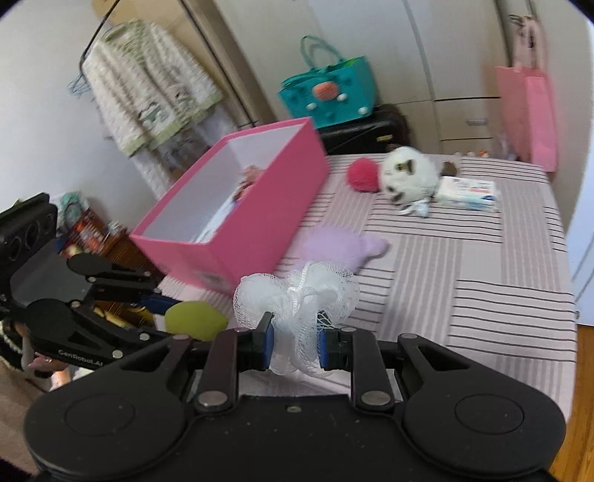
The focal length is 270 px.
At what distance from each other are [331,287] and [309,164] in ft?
1.047

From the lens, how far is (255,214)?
0.325m

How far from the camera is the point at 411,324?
24.6cm

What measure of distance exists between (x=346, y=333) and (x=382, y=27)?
1097 millimetres

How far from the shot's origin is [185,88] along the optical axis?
107.5cm

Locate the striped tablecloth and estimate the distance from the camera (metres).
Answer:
(482, 277), 0.242 metres

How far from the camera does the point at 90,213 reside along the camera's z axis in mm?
1247

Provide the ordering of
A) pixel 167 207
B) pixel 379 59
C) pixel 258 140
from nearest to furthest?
pixel 167 207 → pixel 258 140 → pixel 379 59

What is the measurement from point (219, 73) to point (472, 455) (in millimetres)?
1503

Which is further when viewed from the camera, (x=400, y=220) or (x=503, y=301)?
(x=400, y=220)

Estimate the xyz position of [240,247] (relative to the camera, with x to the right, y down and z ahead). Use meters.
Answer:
(-0.060, -0.011, 0.309)

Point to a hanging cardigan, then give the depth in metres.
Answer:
(149, 99), 0.942 metres

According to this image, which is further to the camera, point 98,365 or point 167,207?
point 167,207

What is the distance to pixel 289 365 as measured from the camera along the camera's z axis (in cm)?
13.4

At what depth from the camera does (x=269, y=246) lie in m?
0.353

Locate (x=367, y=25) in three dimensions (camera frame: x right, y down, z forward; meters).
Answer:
(0.271, -0.848, 0.714)

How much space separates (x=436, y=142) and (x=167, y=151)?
154.5 centimetres

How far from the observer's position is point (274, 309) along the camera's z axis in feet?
0.463

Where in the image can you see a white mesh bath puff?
[297, 300]

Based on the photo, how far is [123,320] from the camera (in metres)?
1.149

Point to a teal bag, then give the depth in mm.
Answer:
(328, 92), 804 mm
